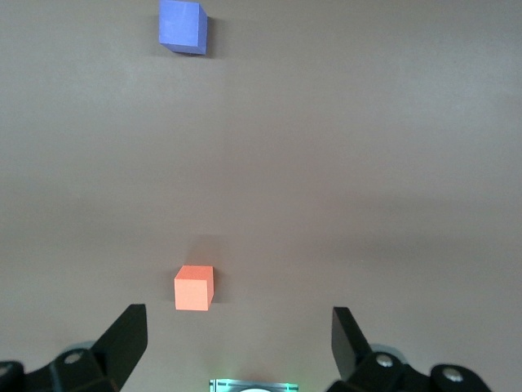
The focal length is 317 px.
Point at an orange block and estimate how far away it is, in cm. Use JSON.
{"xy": [193, 287], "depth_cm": 57.1}
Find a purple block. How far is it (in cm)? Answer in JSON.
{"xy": [180, 26], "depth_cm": 47.1}
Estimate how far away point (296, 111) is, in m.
0.55
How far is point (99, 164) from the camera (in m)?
0.58
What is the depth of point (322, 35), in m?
0.52
